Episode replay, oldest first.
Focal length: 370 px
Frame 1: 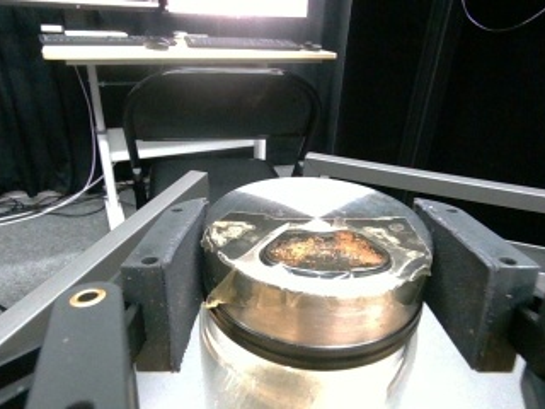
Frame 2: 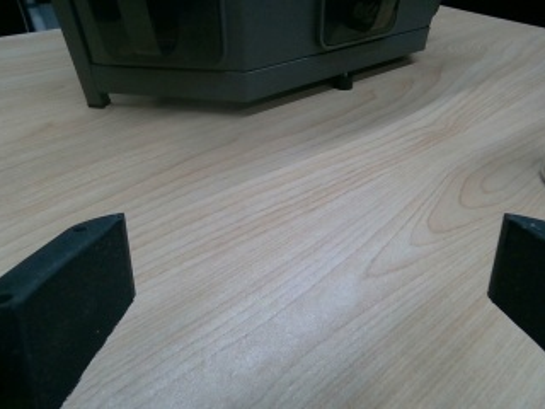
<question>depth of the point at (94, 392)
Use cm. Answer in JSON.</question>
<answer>{"estimate_cm": 7.2}</answer>
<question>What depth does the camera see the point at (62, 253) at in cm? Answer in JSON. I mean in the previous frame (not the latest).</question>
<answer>{"estimate_cm": 153.7}</answer>
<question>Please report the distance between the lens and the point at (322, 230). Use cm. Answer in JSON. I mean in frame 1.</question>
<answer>{"estimate_cm": 8.7}</answer>
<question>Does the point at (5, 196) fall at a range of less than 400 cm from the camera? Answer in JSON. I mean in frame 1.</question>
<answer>{"estimate": true}</answer>
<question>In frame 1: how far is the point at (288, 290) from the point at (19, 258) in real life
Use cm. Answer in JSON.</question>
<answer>{"estimate_cm": 177.2}</answer>
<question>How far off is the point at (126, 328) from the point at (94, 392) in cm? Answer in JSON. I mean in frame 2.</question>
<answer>{"estimate_cm": 1.4}</answer>
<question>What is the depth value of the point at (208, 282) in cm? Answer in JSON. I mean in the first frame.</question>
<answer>{"estimate_cm": 8.4}</answer>
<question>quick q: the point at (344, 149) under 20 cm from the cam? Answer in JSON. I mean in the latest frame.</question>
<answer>{"estimate": true}</answer>
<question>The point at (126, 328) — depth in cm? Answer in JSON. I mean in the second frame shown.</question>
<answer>{"estimate_cm": 8.3}</answer>
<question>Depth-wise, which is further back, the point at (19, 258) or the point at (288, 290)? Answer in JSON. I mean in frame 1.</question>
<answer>{"estimate": "point at (19, 258)"}</answer>
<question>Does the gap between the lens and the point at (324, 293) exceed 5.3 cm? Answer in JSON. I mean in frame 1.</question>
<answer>{"estimate": true}</answer>
